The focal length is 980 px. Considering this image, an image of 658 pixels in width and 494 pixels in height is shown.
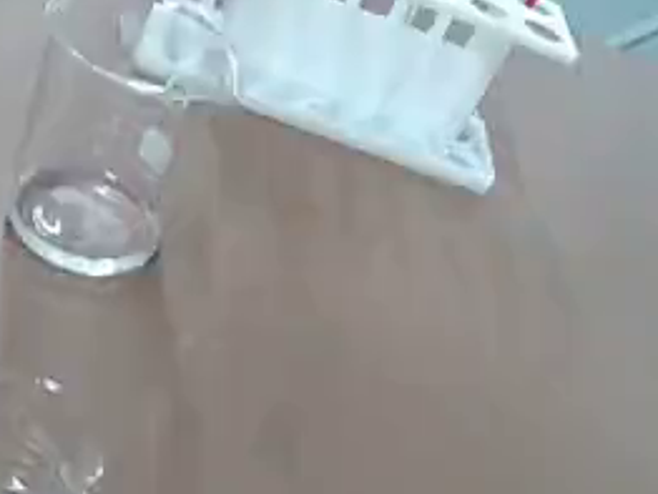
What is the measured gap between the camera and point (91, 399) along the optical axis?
352mm

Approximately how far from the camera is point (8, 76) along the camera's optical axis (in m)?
0.491

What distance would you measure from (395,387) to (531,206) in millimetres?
214

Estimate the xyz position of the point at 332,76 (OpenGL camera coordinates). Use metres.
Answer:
(0.000, 0.097, -0.566)

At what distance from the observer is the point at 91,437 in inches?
13.35

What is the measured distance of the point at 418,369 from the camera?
0.444 m

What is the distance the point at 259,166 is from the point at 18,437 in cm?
23.3

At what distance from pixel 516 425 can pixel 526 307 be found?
0.090 meters

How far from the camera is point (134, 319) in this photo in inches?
15.50

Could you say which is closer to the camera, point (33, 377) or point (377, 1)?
point (33, 377)

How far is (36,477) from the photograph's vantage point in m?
0.316

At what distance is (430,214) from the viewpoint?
0.551 metres

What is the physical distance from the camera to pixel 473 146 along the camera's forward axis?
0.612 metres

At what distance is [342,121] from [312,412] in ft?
0.751

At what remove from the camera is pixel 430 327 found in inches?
18.55

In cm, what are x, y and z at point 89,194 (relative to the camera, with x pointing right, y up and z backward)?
(-9.6, 2.1, -38.1)

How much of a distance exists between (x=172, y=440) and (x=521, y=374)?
0.188 meters

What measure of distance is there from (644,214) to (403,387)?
0.948ft

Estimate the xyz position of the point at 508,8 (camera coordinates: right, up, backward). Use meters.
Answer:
(0.094, 0.128, -0.550)
